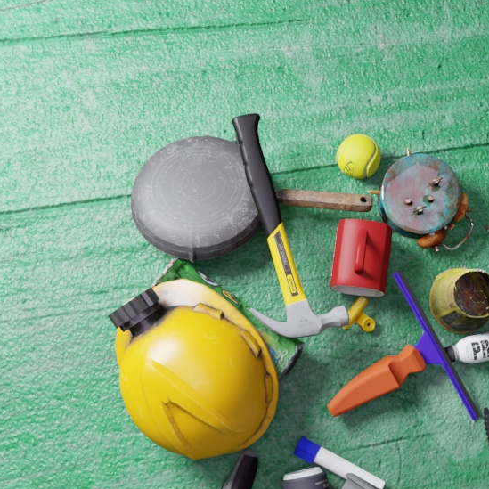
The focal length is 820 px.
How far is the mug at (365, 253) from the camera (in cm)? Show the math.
Edge pixels: (366, 220), (356, 295)
Actual size parallel to the image plane: about 10.9 cm
Apparent size = sqrt((366 - 356)^2 + (295 - 220)^2) = 76 px
Depth = focal length * actual size / apparent size = 820 * 10.9 / 76 = 117.6 cm
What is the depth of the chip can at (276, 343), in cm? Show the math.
Edge pixels: (165, 267), (295, 364)
Actual size parallel to the image plane: about 22.8 cm
Apparent size = sqrt((295 - 165)^2 + (364 - 267)^2) = 162 px
Depth = focal length * actual size / apparent size = 820 * 22.8 / 162 = 115.4 cm
